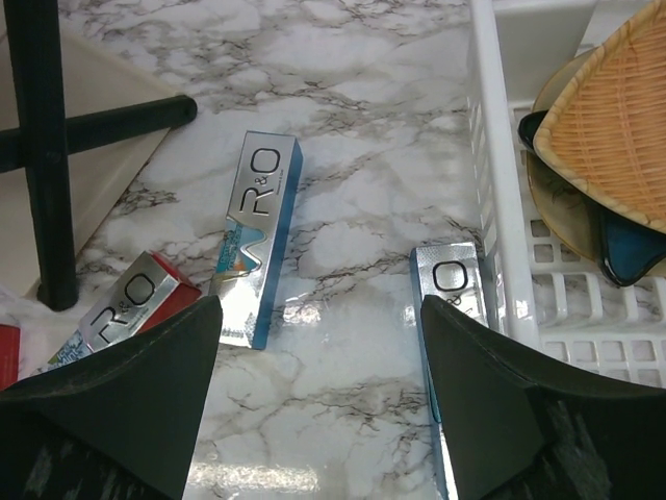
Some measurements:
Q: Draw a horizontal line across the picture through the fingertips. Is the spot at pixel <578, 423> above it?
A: no
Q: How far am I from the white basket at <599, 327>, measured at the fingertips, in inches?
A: 11.0
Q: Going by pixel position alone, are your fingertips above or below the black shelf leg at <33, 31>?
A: below
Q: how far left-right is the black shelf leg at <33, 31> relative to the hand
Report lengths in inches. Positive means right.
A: -6.9
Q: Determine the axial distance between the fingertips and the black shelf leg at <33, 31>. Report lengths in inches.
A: 7.1
